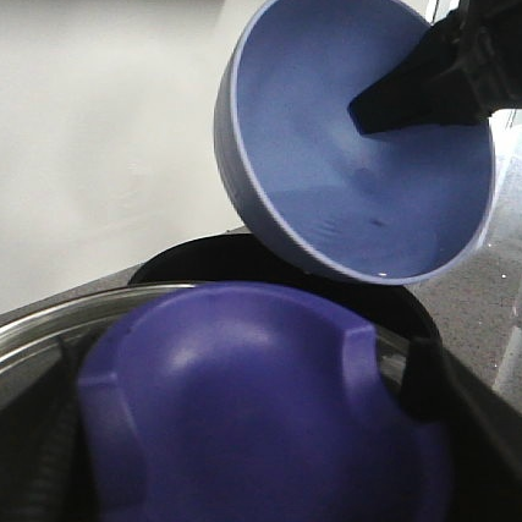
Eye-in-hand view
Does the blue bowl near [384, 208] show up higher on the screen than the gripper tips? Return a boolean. True
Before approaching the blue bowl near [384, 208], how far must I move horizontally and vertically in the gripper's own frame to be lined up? Right by 2.6 inches; down by 1.6 inches
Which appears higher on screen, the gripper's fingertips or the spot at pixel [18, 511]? The gripper's fingertips
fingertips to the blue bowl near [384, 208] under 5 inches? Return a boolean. False
